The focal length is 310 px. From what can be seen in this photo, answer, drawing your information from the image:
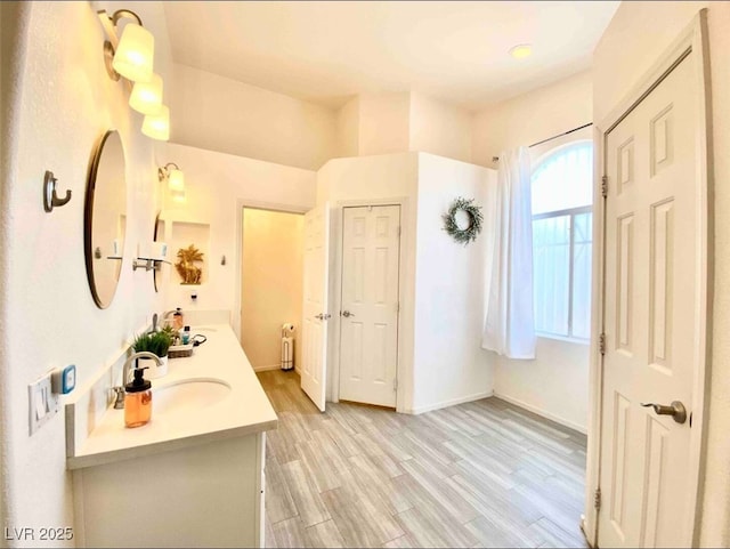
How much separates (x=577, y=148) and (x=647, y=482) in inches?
109

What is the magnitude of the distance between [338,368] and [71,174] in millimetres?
2681

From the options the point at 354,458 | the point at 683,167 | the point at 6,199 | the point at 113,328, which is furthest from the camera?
the point at 354,458

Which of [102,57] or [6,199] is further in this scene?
[102,57]

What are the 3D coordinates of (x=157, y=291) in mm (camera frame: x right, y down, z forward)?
(-1585, 131, 2395)

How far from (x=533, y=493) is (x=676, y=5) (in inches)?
93.3

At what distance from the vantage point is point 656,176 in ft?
3.65

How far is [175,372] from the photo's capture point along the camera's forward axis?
1.51 metres

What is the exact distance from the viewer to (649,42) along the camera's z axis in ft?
3.80

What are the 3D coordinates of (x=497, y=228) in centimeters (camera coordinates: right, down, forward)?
(137, -47, 323)

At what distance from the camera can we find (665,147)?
1.07m

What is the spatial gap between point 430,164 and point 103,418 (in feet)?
9.66

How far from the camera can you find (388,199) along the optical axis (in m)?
3.08

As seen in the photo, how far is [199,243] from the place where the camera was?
310 centimetres

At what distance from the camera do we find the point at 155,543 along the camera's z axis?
3.03ft

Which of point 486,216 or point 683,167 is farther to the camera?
point 486,216

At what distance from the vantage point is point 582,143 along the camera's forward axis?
110 inches

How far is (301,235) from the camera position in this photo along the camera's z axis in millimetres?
4105

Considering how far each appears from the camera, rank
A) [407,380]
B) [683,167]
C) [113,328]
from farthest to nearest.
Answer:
[407,380]
[113,328]
[683,167]

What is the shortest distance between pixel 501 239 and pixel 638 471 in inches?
90.1

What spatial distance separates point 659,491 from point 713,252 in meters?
0.82

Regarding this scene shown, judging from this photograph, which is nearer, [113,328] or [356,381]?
[113,328]

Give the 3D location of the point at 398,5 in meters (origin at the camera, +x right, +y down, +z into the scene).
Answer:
(0.24, -1.95, 2.27)
